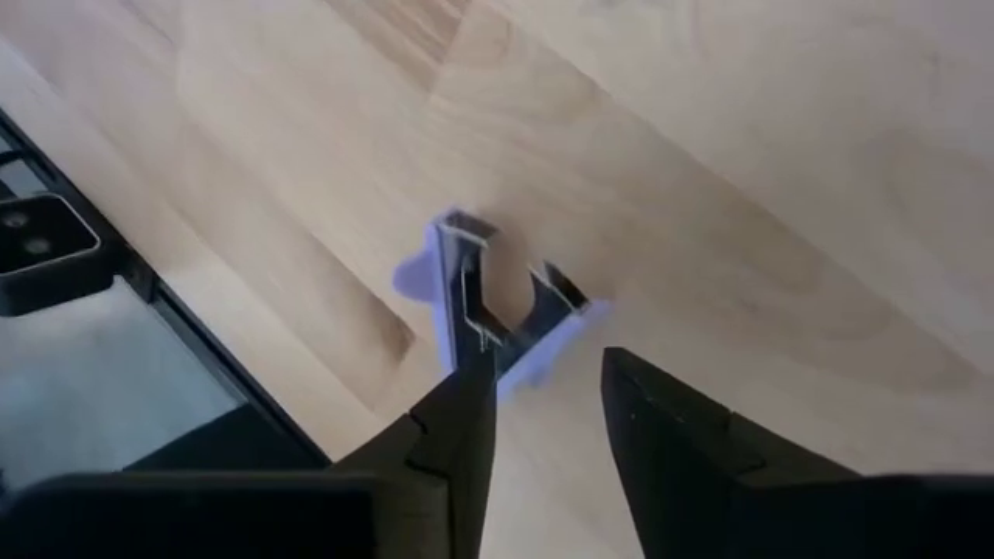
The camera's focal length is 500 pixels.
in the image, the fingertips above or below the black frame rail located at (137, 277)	below
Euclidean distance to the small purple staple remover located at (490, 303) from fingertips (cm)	4.3
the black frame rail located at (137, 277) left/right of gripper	left
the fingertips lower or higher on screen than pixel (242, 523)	higher
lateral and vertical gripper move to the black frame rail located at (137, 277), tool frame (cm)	left 18.6, then down 2.7
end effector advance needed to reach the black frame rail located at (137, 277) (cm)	13.1
